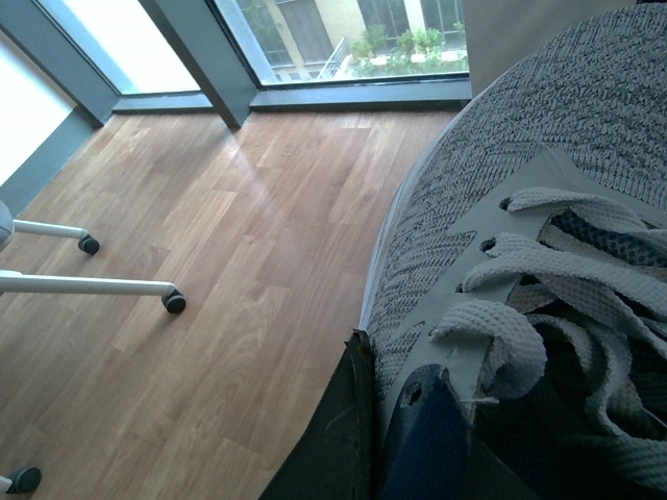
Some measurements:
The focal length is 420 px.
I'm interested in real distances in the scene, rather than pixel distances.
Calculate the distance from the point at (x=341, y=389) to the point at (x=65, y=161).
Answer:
~206 centimetres
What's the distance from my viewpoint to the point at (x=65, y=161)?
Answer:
~174 centimetres
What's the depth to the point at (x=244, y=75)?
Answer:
~137 centimetres
